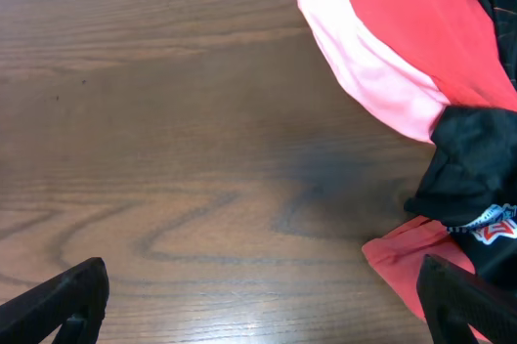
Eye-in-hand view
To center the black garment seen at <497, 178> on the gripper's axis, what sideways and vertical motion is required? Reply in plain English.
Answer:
Move the gripper 7.8 in to the right and 1.9 in down.
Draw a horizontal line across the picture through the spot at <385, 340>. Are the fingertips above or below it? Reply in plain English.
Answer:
In the picture, the fingertips are above the spot at <385, 340>.
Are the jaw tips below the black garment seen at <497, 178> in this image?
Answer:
Yes.
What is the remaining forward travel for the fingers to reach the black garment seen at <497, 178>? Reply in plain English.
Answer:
Approx. 6.5 in.
